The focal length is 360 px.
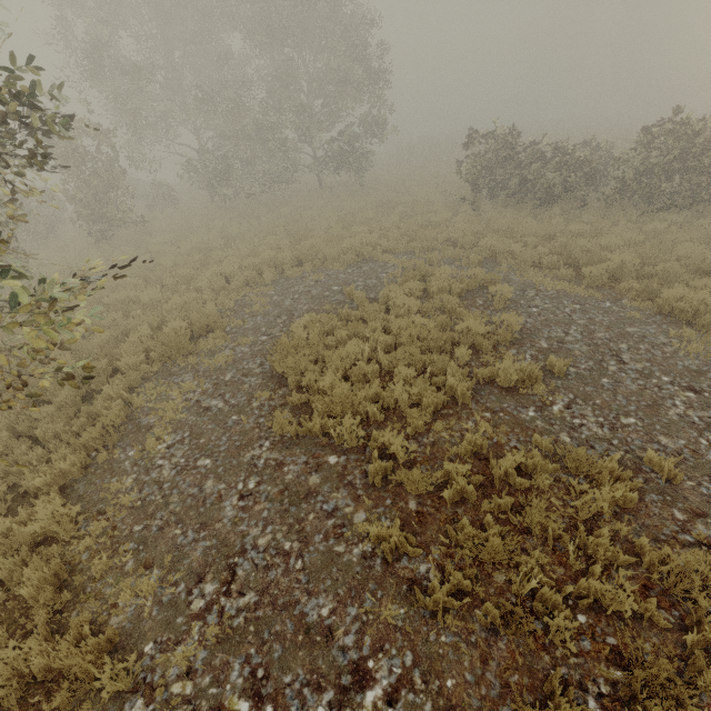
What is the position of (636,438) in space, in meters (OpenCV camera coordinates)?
(4.37, 1.29, 5.54)

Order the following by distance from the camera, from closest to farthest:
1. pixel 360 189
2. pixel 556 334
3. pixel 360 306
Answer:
pixel 556 334 < pixel 360 306 < pixel 360 189

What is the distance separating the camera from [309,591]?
4172 millimetres

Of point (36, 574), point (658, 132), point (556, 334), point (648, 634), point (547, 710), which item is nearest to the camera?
point (547, 710)

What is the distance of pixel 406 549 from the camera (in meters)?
4.39

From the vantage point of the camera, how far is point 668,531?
4340 millimetres

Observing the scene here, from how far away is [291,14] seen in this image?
18.3m

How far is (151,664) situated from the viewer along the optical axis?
147 inches

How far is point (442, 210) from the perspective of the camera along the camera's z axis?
17.0 meters

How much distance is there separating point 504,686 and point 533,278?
389 inches

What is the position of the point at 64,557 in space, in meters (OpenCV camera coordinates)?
(-3.94, 2.73, 4.82)

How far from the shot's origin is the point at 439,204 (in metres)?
17.9

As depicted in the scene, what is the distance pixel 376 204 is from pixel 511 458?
58.1ft

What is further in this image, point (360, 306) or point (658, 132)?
point (658, 132)

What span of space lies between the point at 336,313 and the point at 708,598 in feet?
27.9

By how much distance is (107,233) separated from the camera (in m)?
17.8

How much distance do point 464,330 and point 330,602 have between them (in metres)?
5.82

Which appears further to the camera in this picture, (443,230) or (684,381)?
(443,230)

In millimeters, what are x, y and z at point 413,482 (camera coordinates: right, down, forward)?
(807, 1761, 4922)

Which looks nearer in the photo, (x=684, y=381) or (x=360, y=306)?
(x=684, y=381)

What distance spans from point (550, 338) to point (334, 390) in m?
5.22

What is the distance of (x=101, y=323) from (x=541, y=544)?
12059 millimetres

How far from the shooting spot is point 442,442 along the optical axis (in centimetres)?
584
